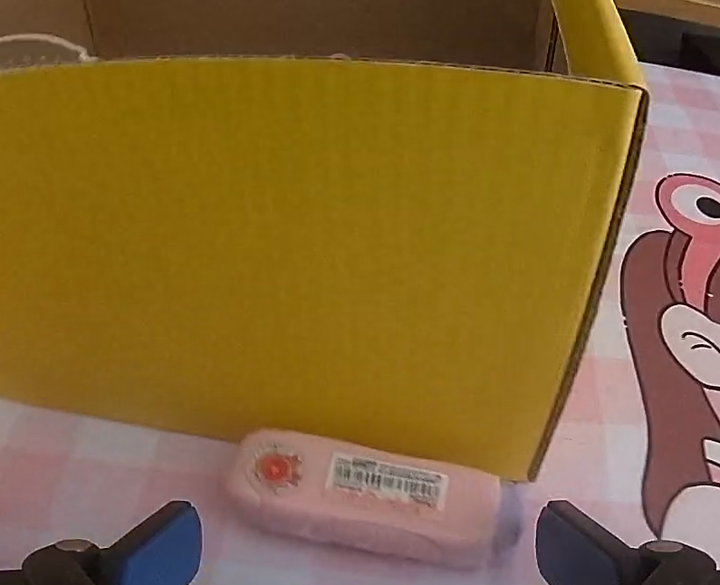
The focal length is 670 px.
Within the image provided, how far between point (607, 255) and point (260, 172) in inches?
2.53

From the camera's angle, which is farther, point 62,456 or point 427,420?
point 62,456

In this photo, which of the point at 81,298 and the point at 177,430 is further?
the point at 177,430

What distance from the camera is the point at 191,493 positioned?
180mm

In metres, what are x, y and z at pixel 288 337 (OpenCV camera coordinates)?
(-0.016, 0.010, 0.149)

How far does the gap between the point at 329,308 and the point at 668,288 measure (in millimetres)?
152

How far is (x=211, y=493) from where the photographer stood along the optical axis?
180 millimetres

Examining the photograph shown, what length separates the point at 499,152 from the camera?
0.350 feet

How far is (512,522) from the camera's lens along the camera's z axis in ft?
0.560

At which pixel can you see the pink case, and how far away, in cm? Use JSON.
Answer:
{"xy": [365, 500], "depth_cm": 15.8}

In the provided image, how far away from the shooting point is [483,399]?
15.4cm

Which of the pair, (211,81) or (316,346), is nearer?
(211,81)

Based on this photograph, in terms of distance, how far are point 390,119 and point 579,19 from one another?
0.065 metres

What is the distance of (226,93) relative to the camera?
0.350ft

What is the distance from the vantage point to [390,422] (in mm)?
167

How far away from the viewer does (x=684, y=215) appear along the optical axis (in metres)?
0.263

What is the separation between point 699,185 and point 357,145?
23.1 cm

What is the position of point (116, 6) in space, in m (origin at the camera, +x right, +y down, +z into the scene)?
(-0.128, -0.153, 0.320)
